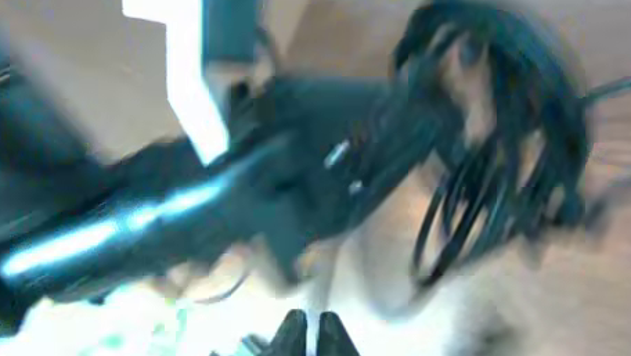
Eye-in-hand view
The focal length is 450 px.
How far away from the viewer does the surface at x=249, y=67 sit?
The camera is 162 mm from the surface at x=249, y=67.
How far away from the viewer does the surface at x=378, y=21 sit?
The camera is 768 mm from the surface at x=378, y=21.
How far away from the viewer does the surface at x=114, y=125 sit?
The camera is 889 mm from the surface at x=114, y=125.
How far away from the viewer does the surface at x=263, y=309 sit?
The camera is 697 mm from the surface at x=263, y=309.
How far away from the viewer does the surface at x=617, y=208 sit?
The camera is 349 mm from the surface at x=617, y=208.
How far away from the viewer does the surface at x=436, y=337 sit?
The camera is 434 mm from the surface at x=436, y=337.
